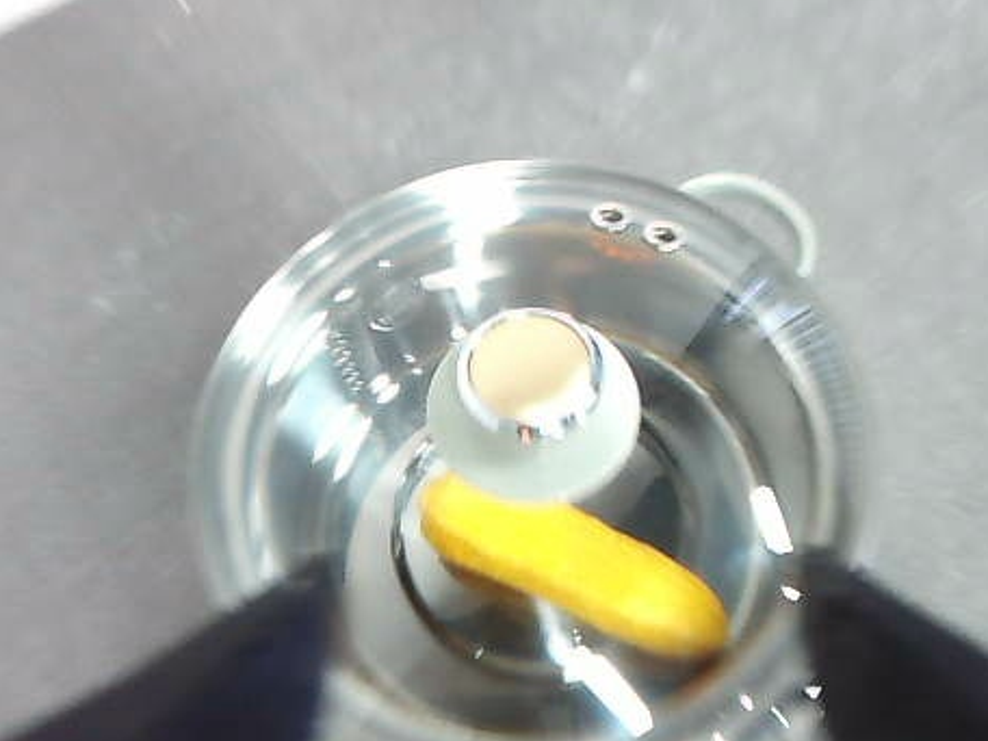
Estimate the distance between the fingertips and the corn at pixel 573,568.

25.8 centimetres.

